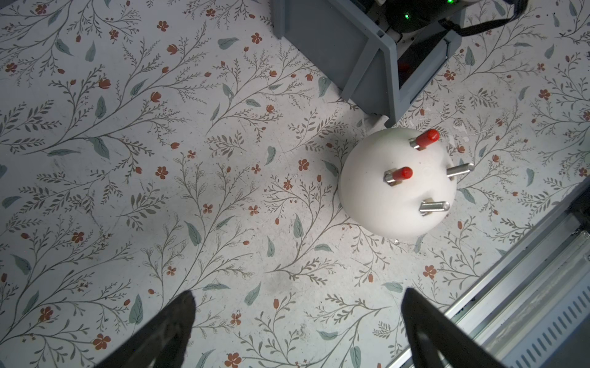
> how much distance between gripper fingers and the white dome at pixel (381,205)
Measure in metres. Tell me briefly.
roughly 0.137 metres
